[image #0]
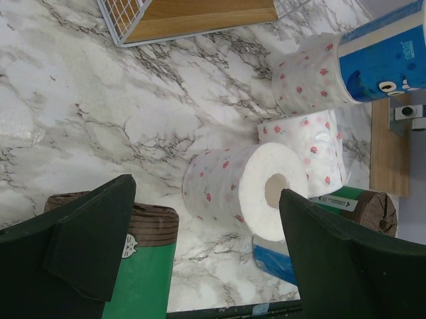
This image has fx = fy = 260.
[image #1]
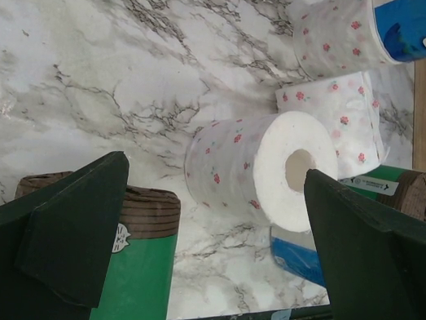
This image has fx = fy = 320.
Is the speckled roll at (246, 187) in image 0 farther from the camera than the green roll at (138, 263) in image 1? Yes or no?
Yes.
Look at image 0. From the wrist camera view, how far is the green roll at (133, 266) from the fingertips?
Around 0.097 metres.
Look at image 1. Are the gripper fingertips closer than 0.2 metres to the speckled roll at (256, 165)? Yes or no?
Yes.
